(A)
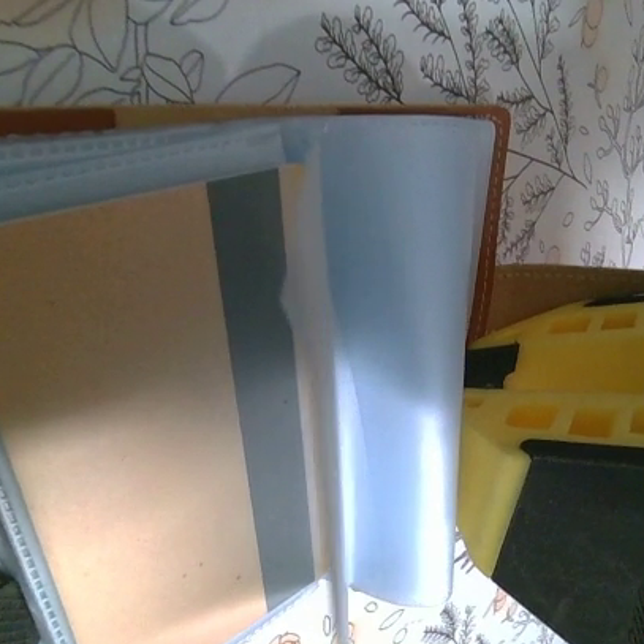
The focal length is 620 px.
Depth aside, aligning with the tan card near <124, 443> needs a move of 31 mm left and 24 mm up.
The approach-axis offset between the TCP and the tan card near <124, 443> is 9 mm.
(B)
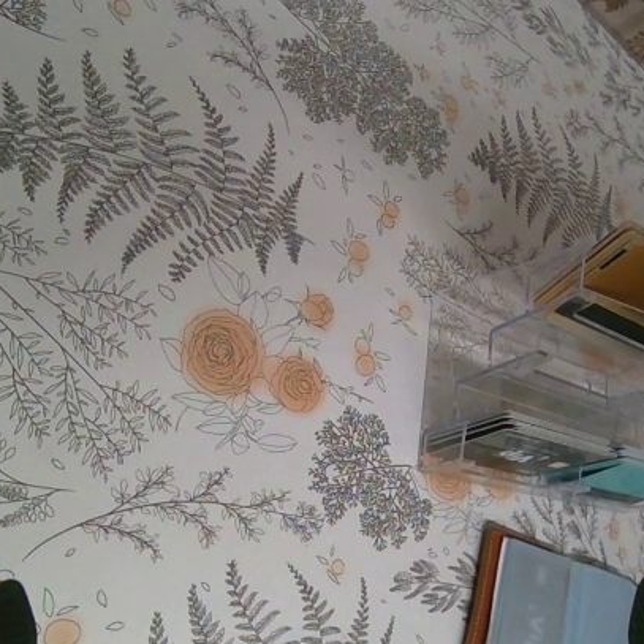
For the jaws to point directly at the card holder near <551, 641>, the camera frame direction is down.
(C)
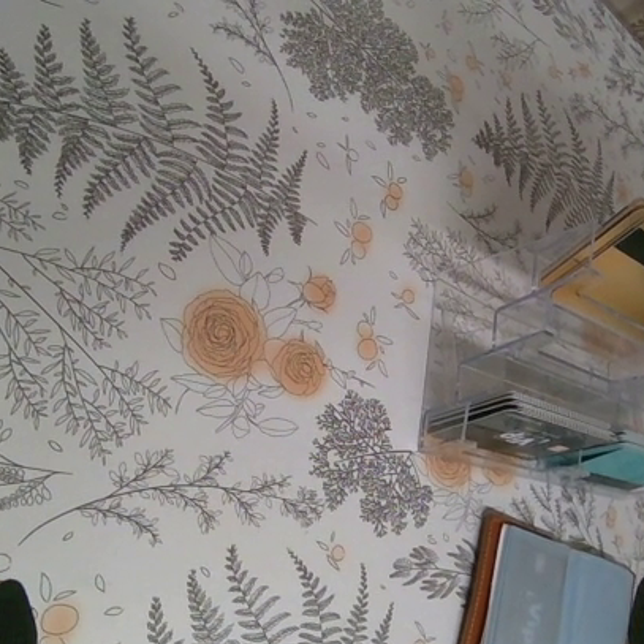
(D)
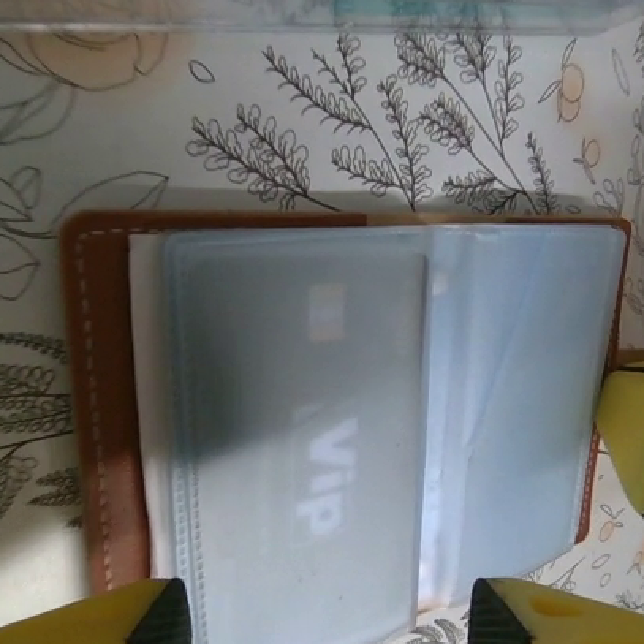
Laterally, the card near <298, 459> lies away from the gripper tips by 6 mm left.
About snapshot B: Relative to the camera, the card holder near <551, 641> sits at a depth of 359 mm.
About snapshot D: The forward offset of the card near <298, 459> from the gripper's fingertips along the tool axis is 31 mm.
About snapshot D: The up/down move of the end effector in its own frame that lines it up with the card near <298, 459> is 6 mm up.
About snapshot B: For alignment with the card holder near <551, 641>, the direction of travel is right.
